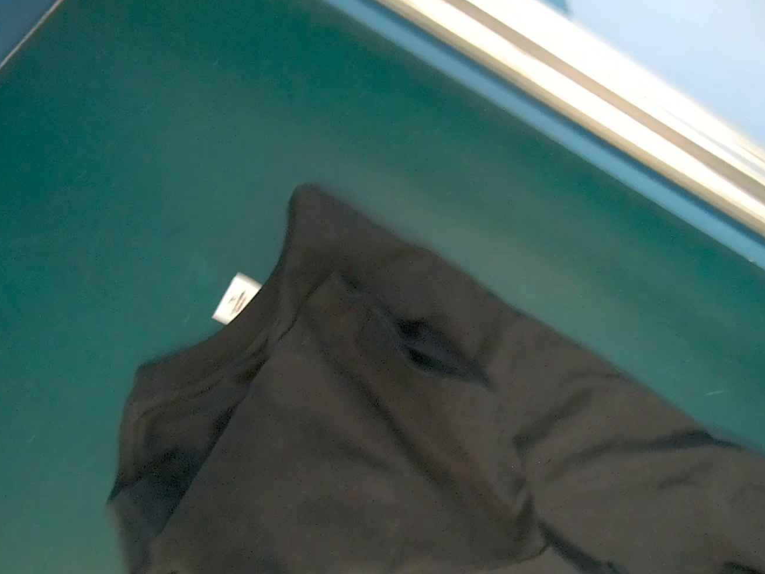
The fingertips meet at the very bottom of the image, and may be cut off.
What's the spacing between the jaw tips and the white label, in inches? 8.2
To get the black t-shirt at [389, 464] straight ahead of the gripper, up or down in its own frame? down
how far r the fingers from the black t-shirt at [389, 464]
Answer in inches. 6.0
